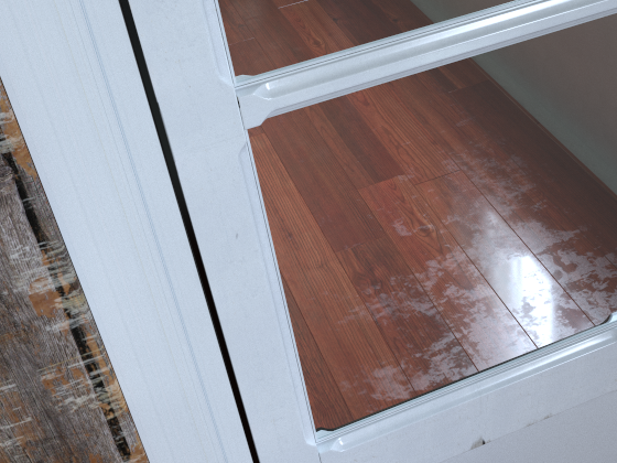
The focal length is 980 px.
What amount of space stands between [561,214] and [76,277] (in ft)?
1.62

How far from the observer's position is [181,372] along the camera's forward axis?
3.11ft

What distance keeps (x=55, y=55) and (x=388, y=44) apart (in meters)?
0.27

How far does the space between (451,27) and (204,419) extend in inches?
17.9

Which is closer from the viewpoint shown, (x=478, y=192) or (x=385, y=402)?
(x=478, y=192)

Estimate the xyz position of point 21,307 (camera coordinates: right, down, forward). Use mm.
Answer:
(-237, 61, 838)

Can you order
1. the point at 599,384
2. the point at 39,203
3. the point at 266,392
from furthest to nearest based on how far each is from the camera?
the point at 599,384 > the point at 266,392 > the point at 39,203

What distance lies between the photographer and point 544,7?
85 centimetres

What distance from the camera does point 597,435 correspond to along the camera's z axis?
1.26 metres

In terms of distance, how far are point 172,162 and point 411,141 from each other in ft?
0.74

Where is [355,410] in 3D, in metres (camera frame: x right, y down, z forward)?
(0.05, 0.19, 1.08)

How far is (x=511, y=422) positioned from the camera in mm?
1158

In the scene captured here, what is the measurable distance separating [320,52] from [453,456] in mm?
562

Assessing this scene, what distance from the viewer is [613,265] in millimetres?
1083

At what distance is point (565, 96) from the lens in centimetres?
92

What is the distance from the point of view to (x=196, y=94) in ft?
2.57

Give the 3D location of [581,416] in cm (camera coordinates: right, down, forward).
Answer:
(34, 23, 123)

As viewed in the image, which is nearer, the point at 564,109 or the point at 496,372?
the point at 564,109

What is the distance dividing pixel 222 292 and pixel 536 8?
0.38 meters

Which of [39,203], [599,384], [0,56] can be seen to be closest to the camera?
[0,56]

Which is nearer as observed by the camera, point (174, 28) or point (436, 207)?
point (174, 28)

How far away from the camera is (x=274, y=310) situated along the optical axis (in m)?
0.94

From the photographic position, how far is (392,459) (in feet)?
3.68
